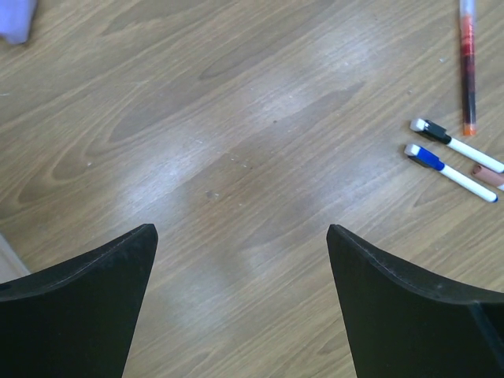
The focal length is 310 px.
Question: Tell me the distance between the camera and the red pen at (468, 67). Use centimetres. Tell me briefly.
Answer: The depth is 29.2cm.

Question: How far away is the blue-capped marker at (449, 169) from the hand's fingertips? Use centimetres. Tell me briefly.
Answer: Approximately 24.8cm.

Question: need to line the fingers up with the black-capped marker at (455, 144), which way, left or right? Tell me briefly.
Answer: That's right.

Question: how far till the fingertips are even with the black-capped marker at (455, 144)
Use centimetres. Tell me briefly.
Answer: Roughly 14.3cm.

